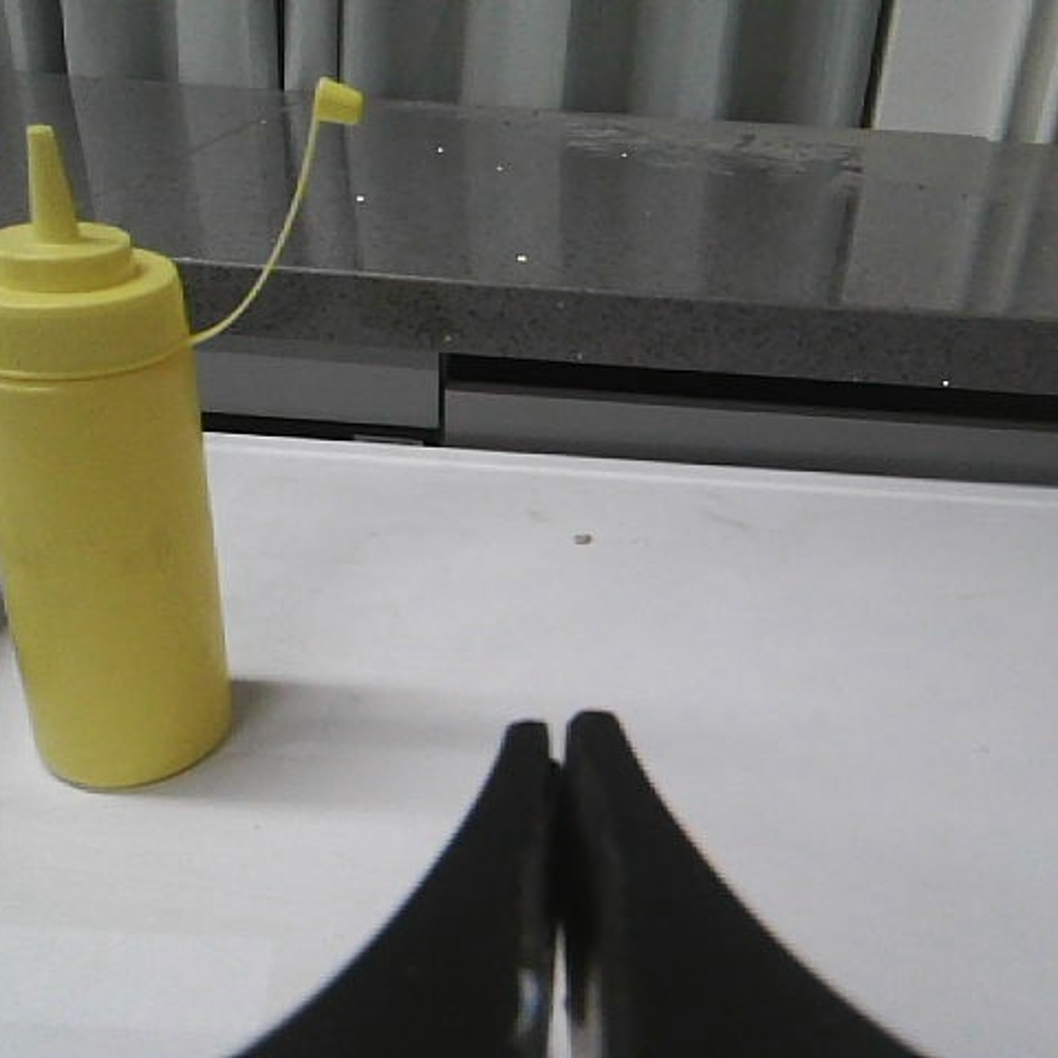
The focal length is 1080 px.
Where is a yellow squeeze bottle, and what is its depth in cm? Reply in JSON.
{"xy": [65, 318], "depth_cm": 28.1}
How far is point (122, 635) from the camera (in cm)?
32.4
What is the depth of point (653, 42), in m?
1.12
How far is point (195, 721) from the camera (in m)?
0.35
